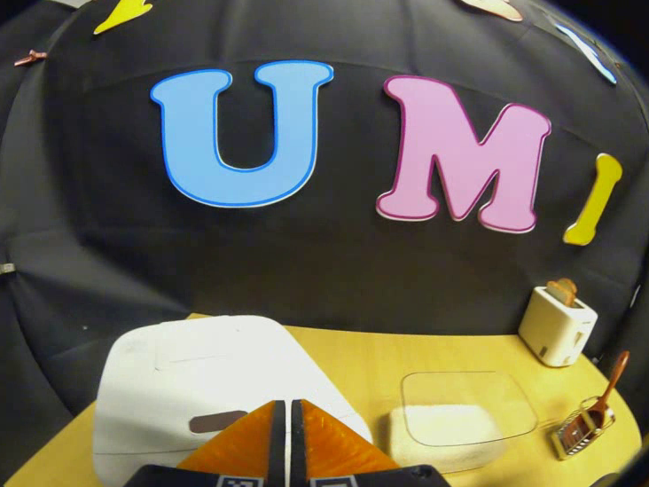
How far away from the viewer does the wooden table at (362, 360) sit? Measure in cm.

roughly 58.0 centimetres

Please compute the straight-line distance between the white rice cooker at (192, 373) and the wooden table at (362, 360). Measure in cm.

roughly 42.4 centimetres

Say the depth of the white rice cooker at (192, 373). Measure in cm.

roughly 24.9 centimetres

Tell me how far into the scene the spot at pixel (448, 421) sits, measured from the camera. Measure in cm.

roughly 35.3 centimetres

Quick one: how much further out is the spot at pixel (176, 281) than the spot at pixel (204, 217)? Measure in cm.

roughly 8.9 centimetres

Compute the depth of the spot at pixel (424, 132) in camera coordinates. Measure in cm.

roughly 45.2 centimetres

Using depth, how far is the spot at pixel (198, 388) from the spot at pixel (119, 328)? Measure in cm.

roughly 60.1 centimetres

